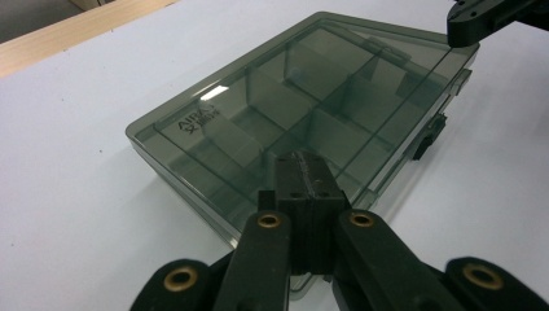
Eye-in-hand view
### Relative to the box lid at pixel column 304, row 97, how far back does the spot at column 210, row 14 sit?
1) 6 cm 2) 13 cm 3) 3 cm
2)

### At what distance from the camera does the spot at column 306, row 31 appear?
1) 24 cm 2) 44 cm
1)

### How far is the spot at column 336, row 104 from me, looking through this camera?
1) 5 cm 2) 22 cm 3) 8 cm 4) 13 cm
2)

